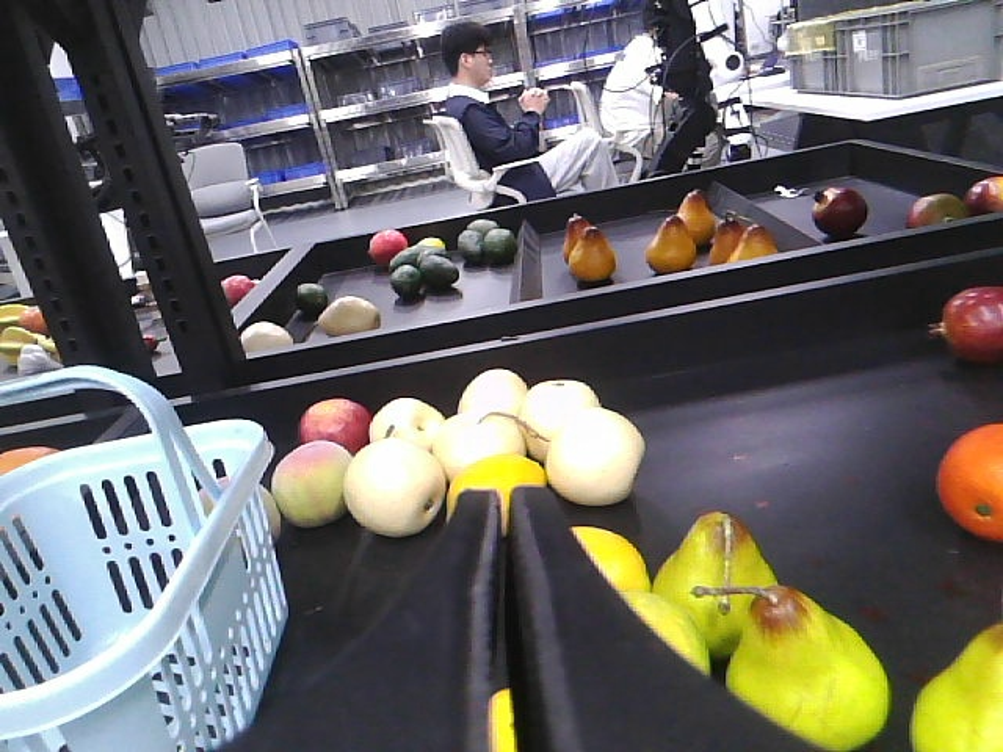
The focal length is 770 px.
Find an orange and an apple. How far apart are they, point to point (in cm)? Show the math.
Orange: pixel (969, 473), depth ≈ 50.6 cm
Apple: pixel (840, 207), depth ≈ 117.7 cm
Offset across the image ≈ 36.6 cm
Depth offset = 117.7 - 50.6 = 67.1 cm
Straight-line distance = √(offset across the image² + depth offset²) = √(36.6² + 67.1²) = 76.4 cm
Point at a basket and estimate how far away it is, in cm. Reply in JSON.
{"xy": [96, 635], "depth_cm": 59.0}
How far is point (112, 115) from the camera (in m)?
0.809
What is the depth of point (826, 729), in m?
0.370
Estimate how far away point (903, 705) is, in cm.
41.6
